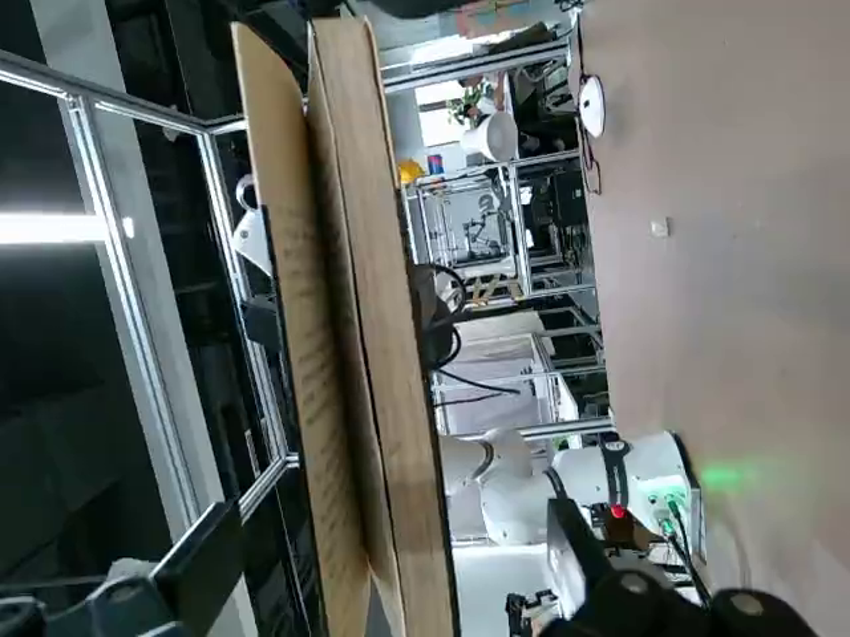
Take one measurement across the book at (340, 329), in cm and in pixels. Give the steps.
True size ≈ 4.8 cm
Edges: (284, 339), (414, 318)
Size in pixels = √((414 - 284)² + (339 - 318)²) = 132 px
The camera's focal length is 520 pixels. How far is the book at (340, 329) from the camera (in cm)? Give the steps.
Depth = focal length · true size / size in pixels = 520 · 4.8 / 132 = 18.9 cm
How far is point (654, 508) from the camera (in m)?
0.967
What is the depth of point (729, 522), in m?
0.809
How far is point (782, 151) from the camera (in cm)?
52.8
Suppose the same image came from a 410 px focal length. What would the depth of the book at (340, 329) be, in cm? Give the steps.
Depth = focal length · true size / size in pixels = 410 · 4.8 / 132 = 14.9 cm
